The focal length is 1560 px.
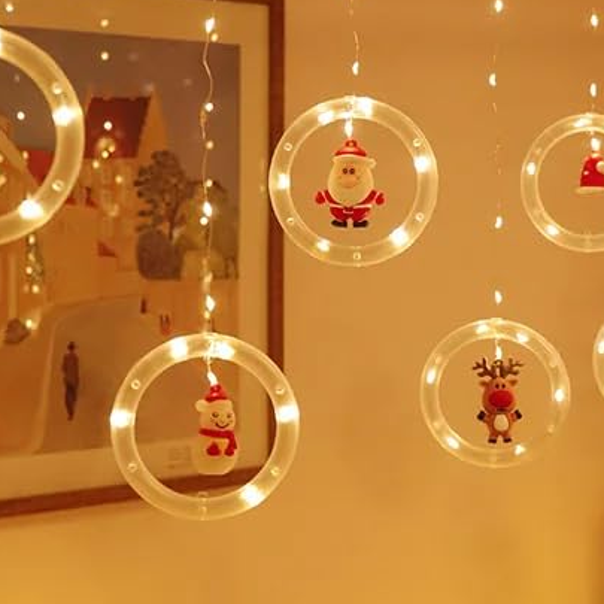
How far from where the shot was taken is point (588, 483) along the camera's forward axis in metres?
3.15

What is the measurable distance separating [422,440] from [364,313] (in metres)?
0.28

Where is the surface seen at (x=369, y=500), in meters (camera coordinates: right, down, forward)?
(0.12, 0.36, 2.81)

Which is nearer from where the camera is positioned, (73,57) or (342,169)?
(342,169)

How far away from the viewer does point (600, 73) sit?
313 centimetres

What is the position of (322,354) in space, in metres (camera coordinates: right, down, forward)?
(0.04, 0.09, 2.73)

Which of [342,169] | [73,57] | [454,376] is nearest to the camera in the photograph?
[342,169]

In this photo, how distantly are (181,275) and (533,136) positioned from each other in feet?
2.88

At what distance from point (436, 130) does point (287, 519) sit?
769 millimetres

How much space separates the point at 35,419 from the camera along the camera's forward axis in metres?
2.36

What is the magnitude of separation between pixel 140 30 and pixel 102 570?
2.78 ft

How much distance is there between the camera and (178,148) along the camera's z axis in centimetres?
248

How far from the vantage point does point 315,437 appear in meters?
2.72

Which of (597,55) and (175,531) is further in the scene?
(597,55)

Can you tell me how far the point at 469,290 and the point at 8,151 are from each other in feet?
3.34

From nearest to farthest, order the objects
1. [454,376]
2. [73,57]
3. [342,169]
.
[342,169]
[73,57]
[454,376]

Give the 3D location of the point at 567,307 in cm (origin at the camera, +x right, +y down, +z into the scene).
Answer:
(53, 1, 309)

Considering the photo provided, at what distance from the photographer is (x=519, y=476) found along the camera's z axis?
3030 mm

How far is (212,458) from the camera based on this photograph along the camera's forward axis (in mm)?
1737

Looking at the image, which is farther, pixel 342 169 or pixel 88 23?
pixel 88 23

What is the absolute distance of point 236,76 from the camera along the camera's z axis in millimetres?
2561

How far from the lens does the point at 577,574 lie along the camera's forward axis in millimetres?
3145

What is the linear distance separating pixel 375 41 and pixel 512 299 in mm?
572
